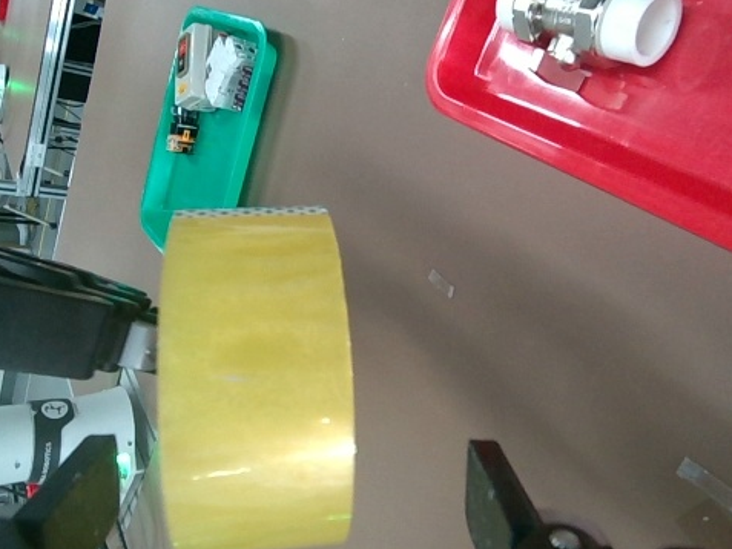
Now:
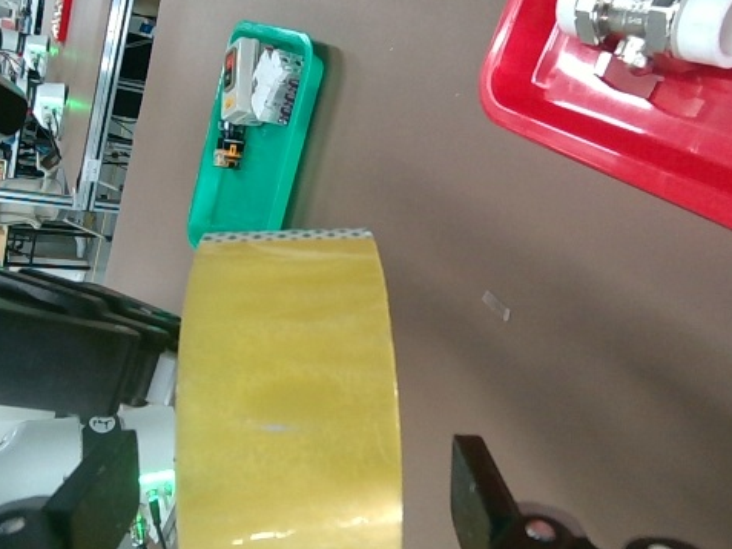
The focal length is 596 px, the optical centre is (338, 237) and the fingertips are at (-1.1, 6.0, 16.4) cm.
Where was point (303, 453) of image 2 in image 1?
[270, 396]
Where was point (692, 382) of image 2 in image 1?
[613, 347]
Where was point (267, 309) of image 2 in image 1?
[236, 274]
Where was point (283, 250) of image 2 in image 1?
[248, 224]
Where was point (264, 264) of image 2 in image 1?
[233, 235]
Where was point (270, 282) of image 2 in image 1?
[239, 251]
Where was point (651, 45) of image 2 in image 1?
[579, 43]
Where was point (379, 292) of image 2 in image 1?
[334, 260]
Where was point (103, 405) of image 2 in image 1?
[81, 369]
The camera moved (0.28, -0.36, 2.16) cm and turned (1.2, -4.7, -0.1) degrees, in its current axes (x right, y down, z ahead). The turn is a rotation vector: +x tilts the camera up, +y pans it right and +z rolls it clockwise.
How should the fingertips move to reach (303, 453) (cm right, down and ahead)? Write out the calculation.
In image 1: (270, 396)
Lens distortion: small
Without the rotation = (270, 396) rotated by (-1.2, 4.7, 0.1) degrees = (319, 408)
Parallax in y = 408 - 453 = -45 px
Pixels from centre = 408 - 237 = 171 px
Depth = (focal length * move down - pixels from centre * move ahead) / parallax = (596 * (-0.36) - 171 * 2.16) / (-45) = (-214.56 - 369.36) / (-45) = -583.92 / (-45) = 13.0 cm
Right of the camera = (x - centre x) * depth / focal length = (303 - 338) * 13.0 / 596 = -0.8 cm
Down from the camera = (y - centre y) * depth / focal length = (453 - 237) * 13.0 / 596 = 4.7 cm
Offset = (right, down, depth) - fingertips = (-0.8, 4.7, 13.0) - (-1.1, 6.0, 16.4) = (0.3, -1.3, -3.4) cm
Between the fingers? maybe
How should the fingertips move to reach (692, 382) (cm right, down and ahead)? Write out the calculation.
In image 1: (613, 347)
Lens distortion: small, but the parallax is too slight for a reliable depth
Depth: about 30.7 cm
Right of the camera: about 18.5 cm
Down from the camera: about 7.6 cm
Offset = (right, down, depth) - fingertips = (18.5, 7.6, 30.7) - (-1.1, 6.0, 16.4) = (19.6, 1.6, 14.3) cm
Between the fingers? no
